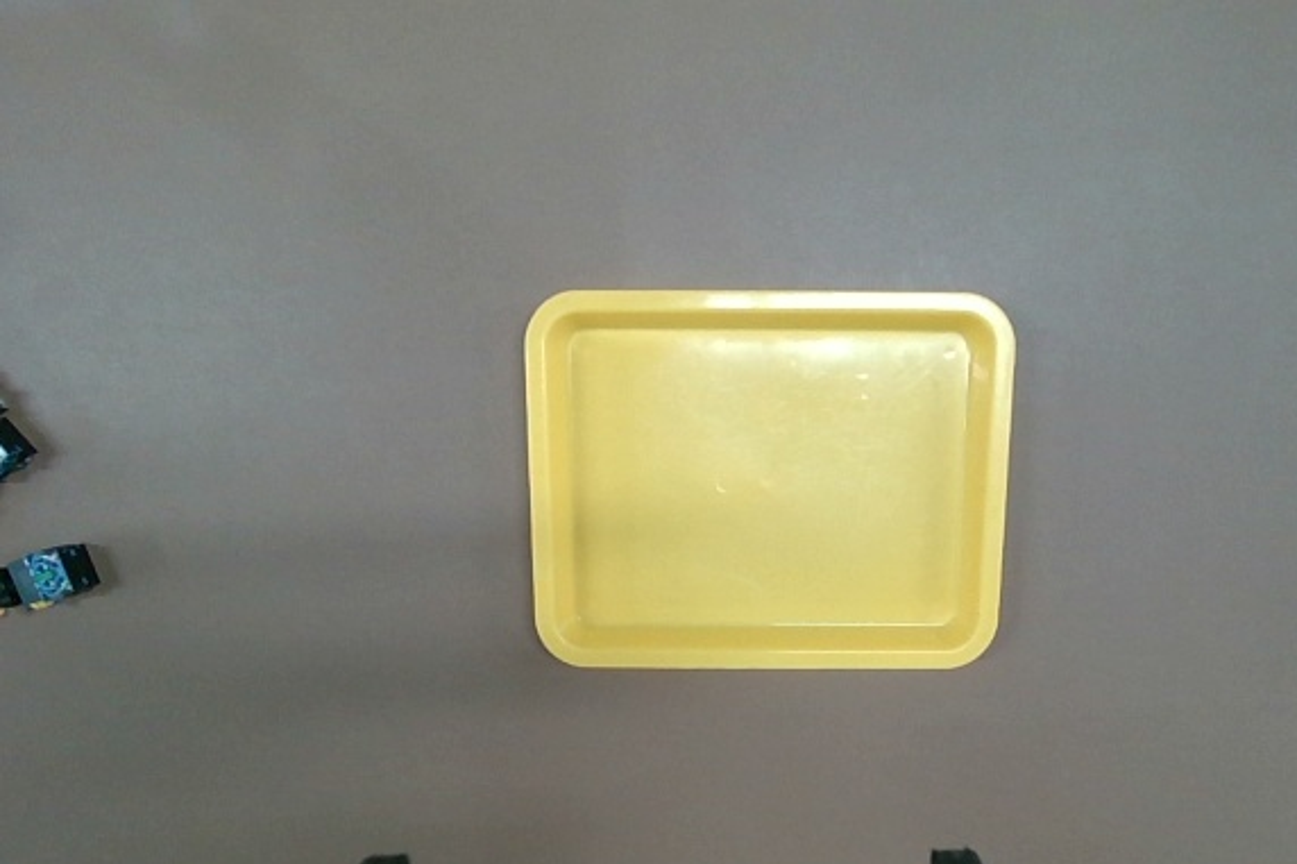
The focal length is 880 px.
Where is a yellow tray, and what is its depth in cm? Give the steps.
Pixel: (767, 470)
Edges: (532, 477), (1006, 481)
Span in the image = √((1006 - 532)² + (481 - 477)²) = 474 px
Real span ≈ 33.3 cm
Distance = focal length · real span / span in the image = 880 · 33.3 / 474 = 61.8 cm
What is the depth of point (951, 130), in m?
0.59
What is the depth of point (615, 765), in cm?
68.1
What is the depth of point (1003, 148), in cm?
59.2
